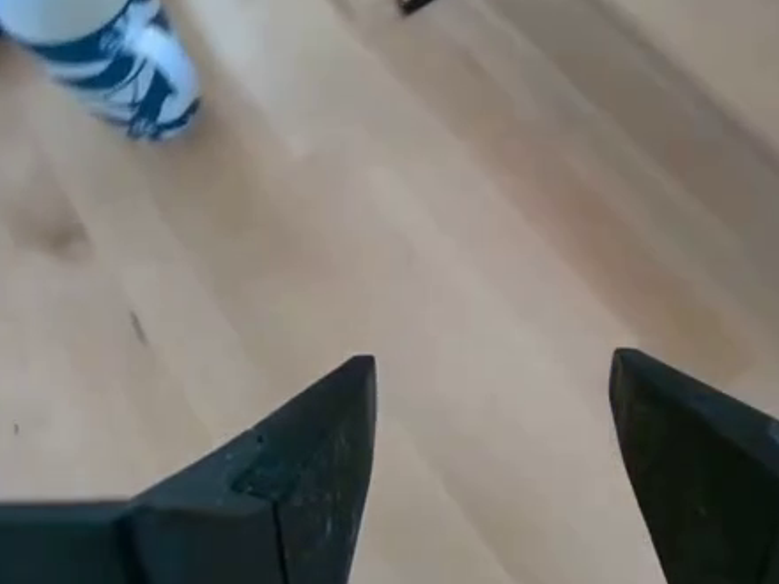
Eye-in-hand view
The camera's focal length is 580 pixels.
[request] Teleop check: in the wrist view, should I jog up or down to line up with the white mug at (82, 15), and how far? Reply in plain English.
[reply] Should be 8.5 cm up.
[request] Is the white mug at (82, 15) to the gripper's left or to its right? Reply in plain English.
[reply] Easy: left.
[request] Guess how far the white mug at (82, 15) is from the lens. Reply in plain English.
[reply] Approximately 31.2 cm.
